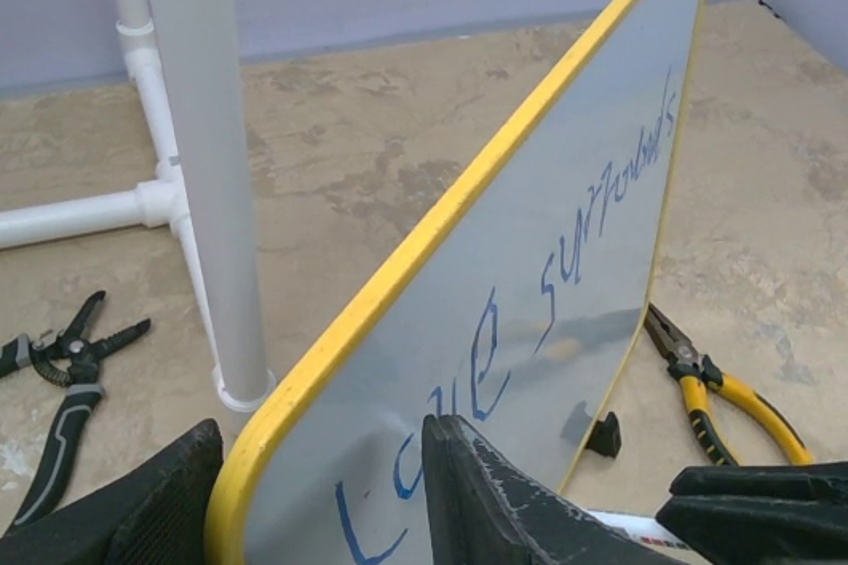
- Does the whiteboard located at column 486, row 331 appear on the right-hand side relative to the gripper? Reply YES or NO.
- YES
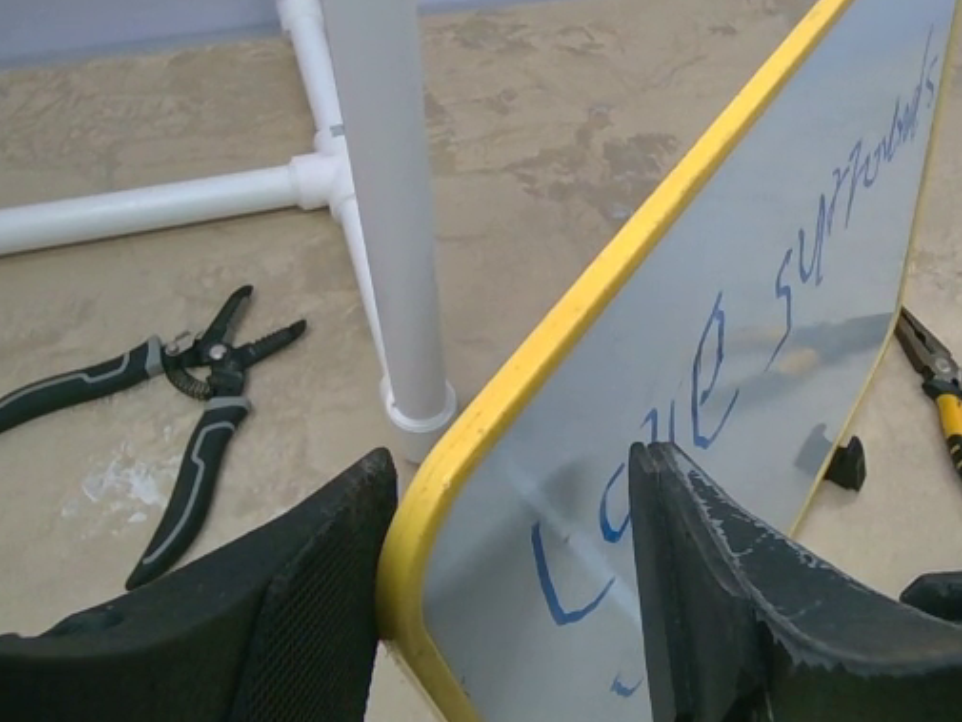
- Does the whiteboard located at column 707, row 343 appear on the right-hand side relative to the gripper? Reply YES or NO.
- YES
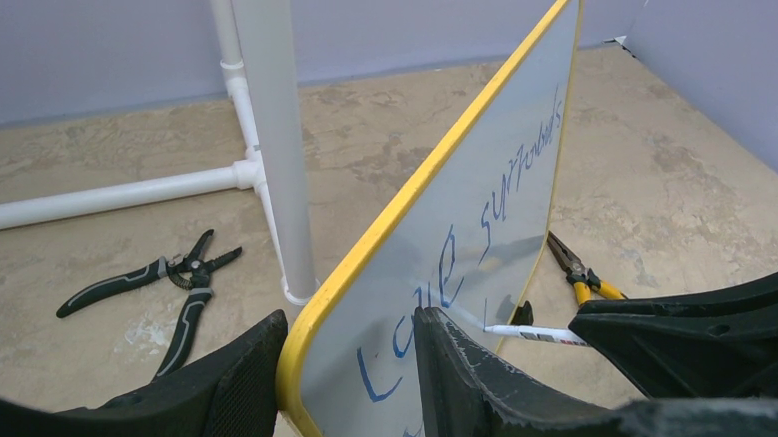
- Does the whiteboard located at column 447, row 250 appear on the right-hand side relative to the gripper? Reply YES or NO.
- YES
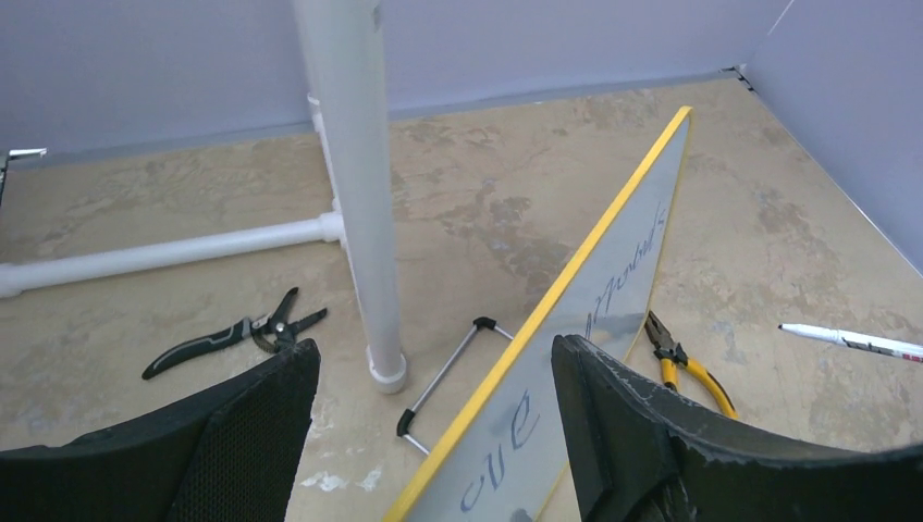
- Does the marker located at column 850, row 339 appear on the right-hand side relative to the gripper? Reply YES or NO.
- YES
